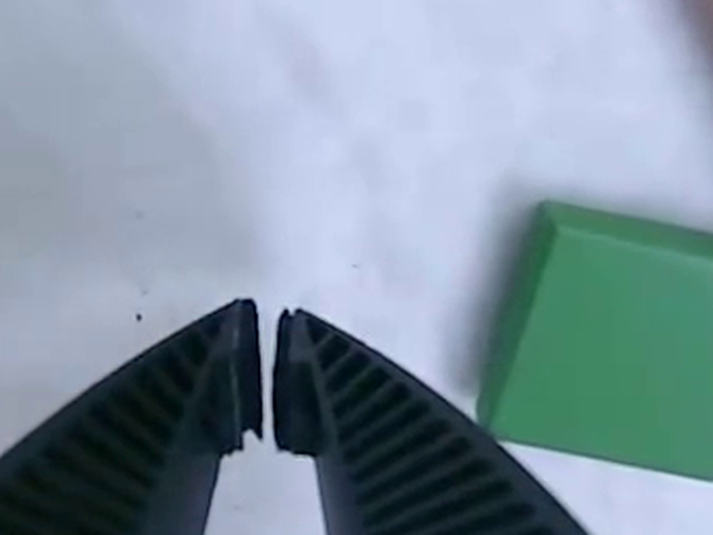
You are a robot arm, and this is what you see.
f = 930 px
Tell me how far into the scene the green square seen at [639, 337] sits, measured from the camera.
about 13.0cm
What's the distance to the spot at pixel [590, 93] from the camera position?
about 12.2cm
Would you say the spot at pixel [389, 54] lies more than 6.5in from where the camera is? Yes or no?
no
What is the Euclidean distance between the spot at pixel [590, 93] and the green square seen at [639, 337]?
about 3.4cm
